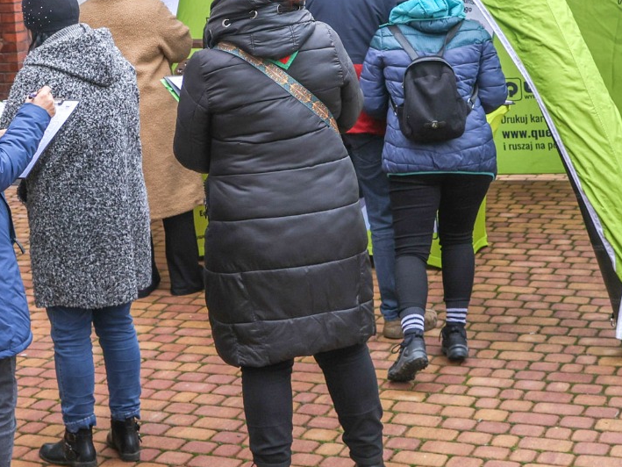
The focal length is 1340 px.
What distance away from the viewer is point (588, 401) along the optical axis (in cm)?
557

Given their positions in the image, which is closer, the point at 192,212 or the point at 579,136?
the point at 579,136

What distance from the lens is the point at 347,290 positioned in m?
4.34

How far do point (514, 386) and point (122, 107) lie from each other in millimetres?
2121

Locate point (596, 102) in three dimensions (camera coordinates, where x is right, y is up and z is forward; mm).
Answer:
(1251, 579, 5957)

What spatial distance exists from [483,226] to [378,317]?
1548mm

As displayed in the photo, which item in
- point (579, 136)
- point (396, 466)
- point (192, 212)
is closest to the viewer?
point (396, 466)

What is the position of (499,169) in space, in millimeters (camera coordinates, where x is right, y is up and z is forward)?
(1322, 450, 9516)

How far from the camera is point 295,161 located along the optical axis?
424cm

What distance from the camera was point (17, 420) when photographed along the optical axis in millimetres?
5547

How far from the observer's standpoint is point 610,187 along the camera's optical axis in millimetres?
5927

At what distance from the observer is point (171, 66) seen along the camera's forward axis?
23.8 feet

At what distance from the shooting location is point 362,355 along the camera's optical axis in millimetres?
4494

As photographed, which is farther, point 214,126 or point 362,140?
point 362,140

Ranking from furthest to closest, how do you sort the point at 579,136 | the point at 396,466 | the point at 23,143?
the point at 579,136, the point at 396,466, the point at 23,143

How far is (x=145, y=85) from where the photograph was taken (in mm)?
7106

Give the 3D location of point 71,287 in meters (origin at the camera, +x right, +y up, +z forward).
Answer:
(-0.85, -0.19, 4.74)

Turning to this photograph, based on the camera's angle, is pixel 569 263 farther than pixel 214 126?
Yes

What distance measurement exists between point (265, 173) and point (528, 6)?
2233 millimetres

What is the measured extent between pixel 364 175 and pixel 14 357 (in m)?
2.46

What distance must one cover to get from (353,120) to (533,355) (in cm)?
209

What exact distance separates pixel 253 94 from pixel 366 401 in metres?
1.11

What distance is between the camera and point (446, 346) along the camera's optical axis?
6051mm
